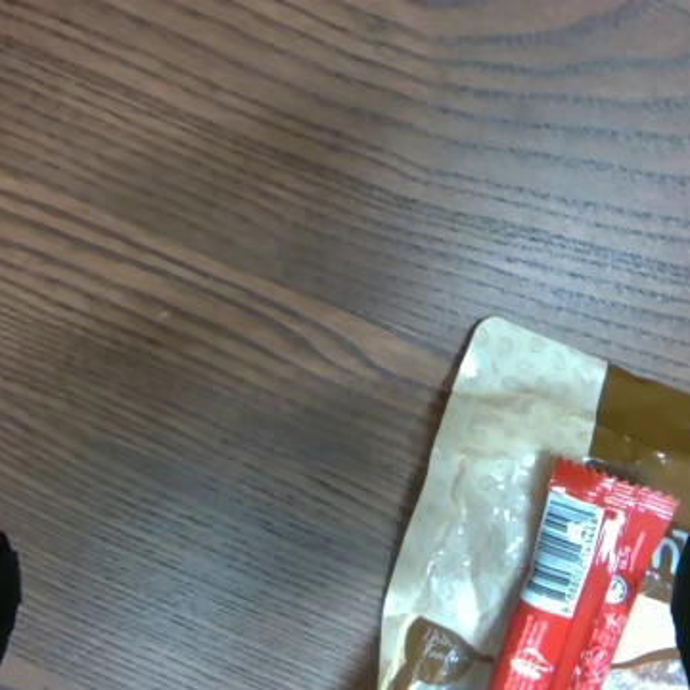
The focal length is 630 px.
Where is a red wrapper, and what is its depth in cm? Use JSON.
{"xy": [606, 518], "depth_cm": 17.1}
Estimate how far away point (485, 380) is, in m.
0.196
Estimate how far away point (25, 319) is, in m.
0.207
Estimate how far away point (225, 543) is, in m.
0.212
